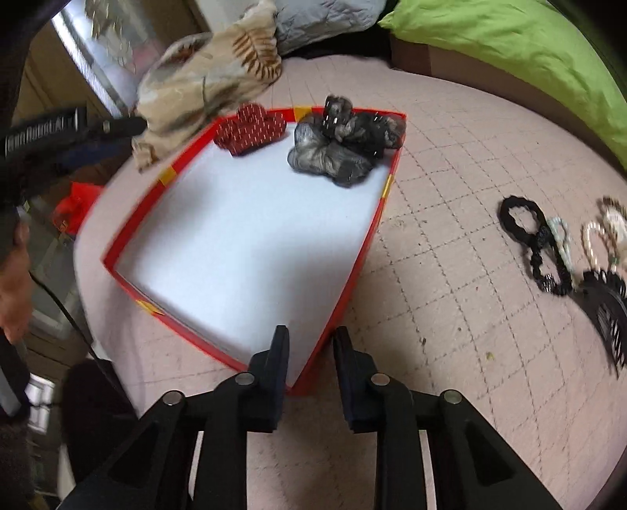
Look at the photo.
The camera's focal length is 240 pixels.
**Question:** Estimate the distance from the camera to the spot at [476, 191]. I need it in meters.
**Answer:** 0.167 meters

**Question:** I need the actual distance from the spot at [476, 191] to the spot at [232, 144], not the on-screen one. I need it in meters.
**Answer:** 0.262 meters

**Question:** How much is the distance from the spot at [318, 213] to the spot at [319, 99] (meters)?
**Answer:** 0.261 meters

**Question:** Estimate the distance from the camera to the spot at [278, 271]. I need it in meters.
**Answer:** 0.161 meters

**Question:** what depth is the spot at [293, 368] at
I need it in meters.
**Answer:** 0.131 meters

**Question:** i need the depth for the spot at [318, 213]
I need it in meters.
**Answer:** 0.180 meters

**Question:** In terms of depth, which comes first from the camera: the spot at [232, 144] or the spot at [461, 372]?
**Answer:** The spot at [461, 372]

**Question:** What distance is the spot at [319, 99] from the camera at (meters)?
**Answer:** 0.310 meters

